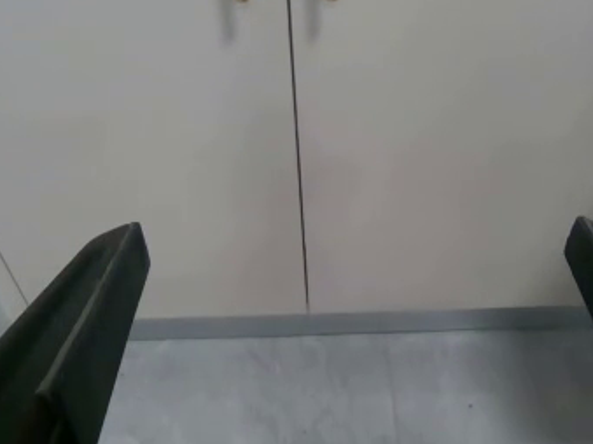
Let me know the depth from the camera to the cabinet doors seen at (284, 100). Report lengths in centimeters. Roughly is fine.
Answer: Maybe 64cm.
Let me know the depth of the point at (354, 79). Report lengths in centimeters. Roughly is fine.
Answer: Maybe 63cm.
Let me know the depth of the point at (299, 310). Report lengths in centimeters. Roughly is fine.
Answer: Maybe 88cm.
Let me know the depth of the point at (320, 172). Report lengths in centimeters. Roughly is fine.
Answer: Maybe 71cm.
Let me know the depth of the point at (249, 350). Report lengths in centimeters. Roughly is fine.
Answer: Maybe 96cm.
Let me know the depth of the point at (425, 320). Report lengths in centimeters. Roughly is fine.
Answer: Maybe 96cm.
